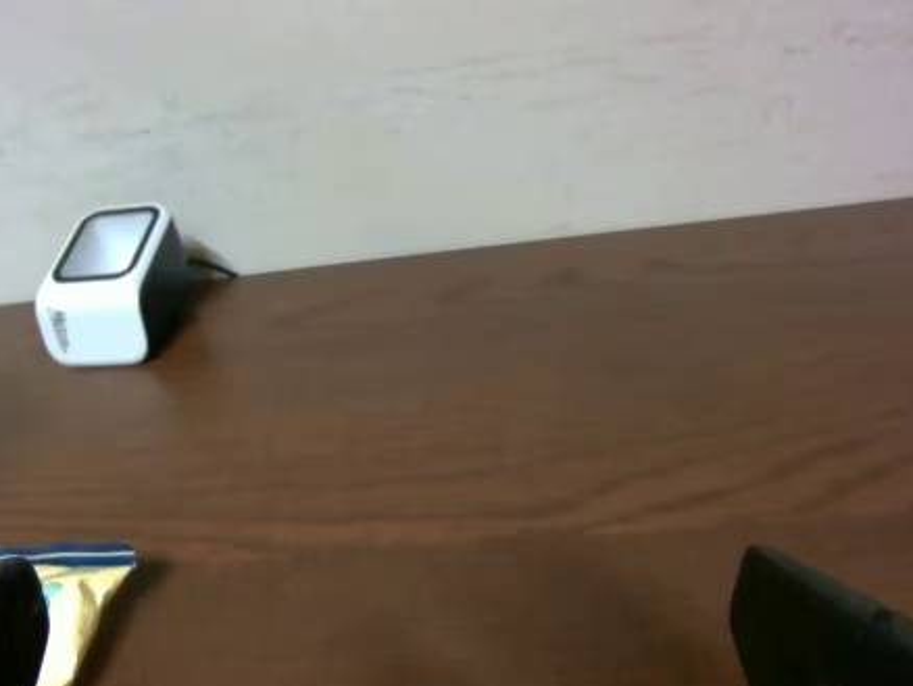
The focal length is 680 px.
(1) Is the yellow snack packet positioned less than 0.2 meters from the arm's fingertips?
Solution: no
